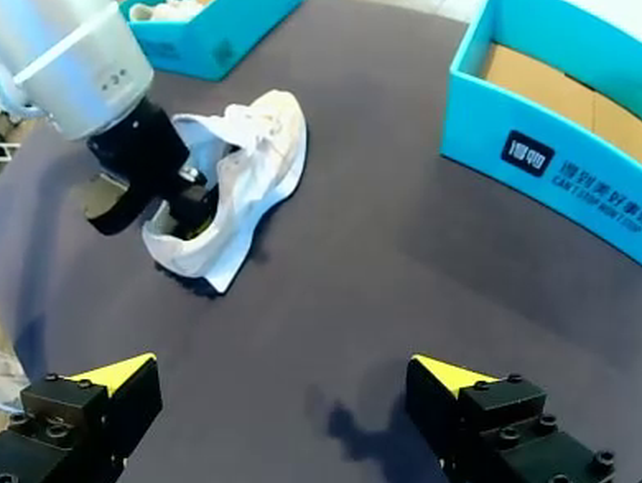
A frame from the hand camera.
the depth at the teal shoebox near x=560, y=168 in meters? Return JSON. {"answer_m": 0.311}
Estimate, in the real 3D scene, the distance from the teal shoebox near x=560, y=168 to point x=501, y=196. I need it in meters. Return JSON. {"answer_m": 0.094}
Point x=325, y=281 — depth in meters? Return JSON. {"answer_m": 0.394}
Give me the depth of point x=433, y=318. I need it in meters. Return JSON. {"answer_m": 0.356}
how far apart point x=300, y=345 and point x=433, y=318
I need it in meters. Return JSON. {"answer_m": 0.149}
